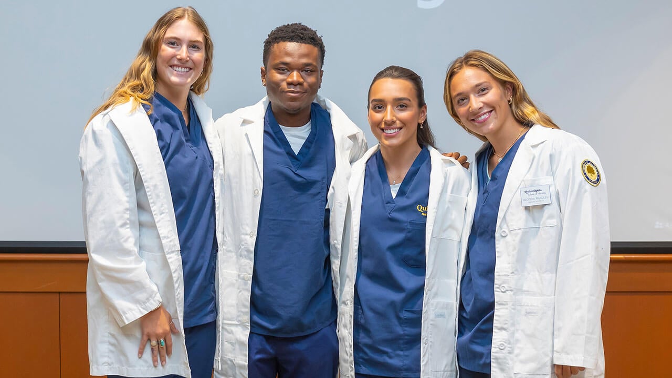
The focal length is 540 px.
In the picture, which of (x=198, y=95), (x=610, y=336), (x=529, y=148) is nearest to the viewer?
(x=529, y=148)

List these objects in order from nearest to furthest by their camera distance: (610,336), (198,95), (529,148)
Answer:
1. (529,148)
2. (198,95)
3. (610,336)

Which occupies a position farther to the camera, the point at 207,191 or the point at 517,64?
the point at 517,64

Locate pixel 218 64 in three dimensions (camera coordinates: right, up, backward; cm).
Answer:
(-54, 57, -249)

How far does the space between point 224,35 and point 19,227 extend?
1263 mm

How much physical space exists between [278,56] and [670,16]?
189cm

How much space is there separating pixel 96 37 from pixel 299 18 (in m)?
0.91

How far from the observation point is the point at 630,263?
238 centimetres

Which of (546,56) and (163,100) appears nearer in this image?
(163,100)

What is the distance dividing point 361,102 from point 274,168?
0.85 metres

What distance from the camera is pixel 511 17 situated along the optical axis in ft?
8.20

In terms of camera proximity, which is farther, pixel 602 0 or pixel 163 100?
pixel 602 0

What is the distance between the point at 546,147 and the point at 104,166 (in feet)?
4.05

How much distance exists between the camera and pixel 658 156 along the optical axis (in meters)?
2.51

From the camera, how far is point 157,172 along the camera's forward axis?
1.54 m

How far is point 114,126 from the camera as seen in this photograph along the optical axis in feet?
5.00

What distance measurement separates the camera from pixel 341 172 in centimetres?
186

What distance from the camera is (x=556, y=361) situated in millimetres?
1453

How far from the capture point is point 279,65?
184 cm

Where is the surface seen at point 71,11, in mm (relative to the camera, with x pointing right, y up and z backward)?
(-1177, 789, -2426)

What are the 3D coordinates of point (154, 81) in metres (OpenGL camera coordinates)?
(-0.57, 0.34, -1.71)

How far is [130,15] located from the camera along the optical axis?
7.99ft

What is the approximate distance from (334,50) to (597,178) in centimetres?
138
